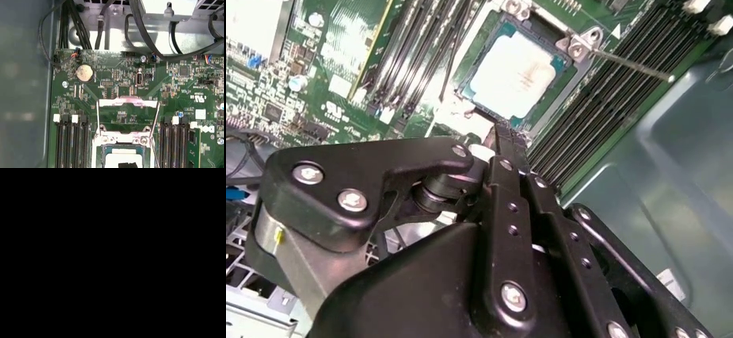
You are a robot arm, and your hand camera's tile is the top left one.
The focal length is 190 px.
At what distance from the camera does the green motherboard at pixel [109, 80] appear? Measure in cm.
Approximately 22.9 centimetres
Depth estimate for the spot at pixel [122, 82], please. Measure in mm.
Approximately 229 millimetres
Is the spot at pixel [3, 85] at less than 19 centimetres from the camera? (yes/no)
Yes
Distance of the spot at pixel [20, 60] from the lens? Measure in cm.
Approximately 16.0 centimetres
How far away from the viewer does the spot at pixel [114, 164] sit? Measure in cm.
Approximately 20.9 centimetres
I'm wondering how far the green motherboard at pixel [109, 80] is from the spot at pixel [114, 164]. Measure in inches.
Approximately 3.9 inches
